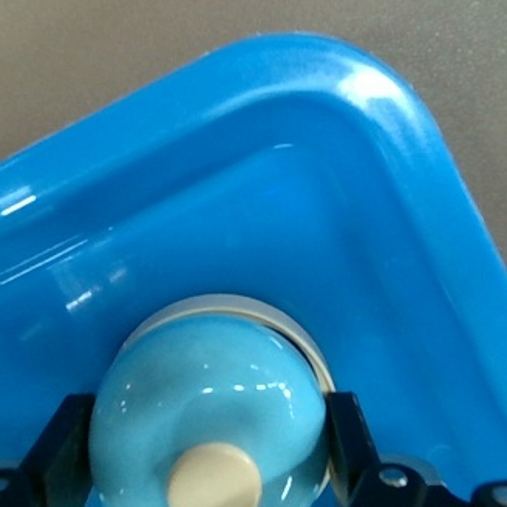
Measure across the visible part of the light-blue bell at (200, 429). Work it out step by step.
Real size ≈ 5.2 cm
Edge pixels: (90, 429), (325, 429)
Apparent size = 325 - 90 = 235 px
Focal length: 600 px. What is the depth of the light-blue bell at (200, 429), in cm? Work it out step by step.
Depth = focal length * real size / apparent size = 600 * 5.2 / 235 = 13.3 cm
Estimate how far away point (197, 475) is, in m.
0.12
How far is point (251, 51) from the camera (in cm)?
13.1
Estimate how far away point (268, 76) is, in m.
0.13
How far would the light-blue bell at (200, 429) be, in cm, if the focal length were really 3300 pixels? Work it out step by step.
Depth = focal length * real size / apparent size = 3300 * 5.2 / 235 = 73.0 cm
